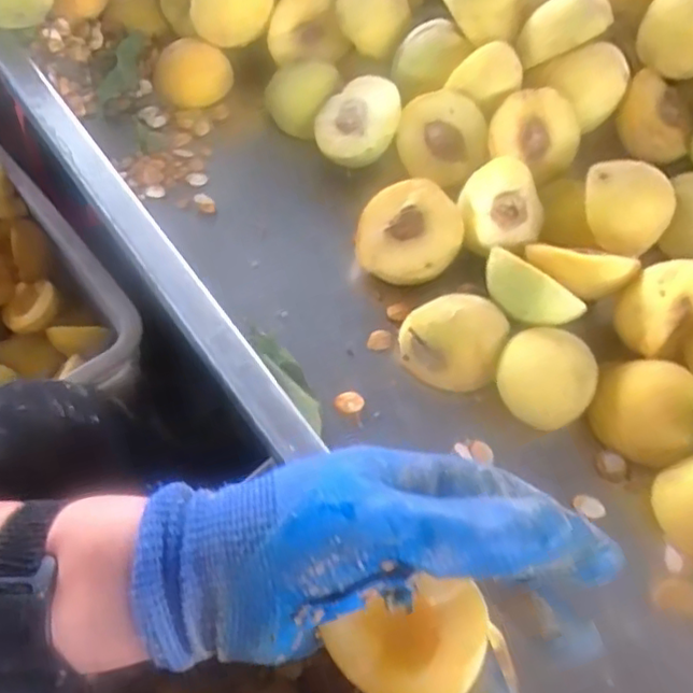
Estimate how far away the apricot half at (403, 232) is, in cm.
42.2
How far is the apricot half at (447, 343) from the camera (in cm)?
39.3
